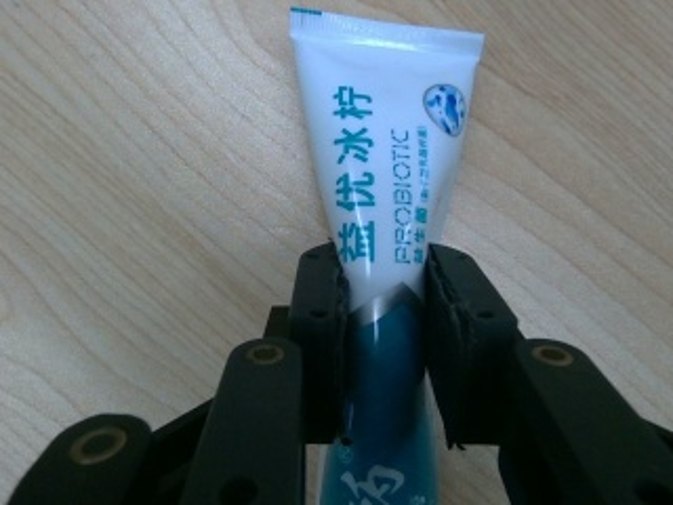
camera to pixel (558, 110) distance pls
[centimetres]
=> Estimated at 11.8 cm.
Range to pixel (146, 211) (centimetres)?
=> It's 11.5 cm away.
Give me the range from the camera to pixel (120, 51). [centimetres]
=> Approximately 11.7 cm.
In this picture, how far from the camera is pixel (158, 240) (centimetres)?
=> About 11.5 cm.
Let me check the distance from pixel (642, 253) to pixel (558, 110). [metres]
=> roughly 0.043 m
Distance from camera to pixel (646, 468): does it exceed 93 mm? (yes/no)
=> No
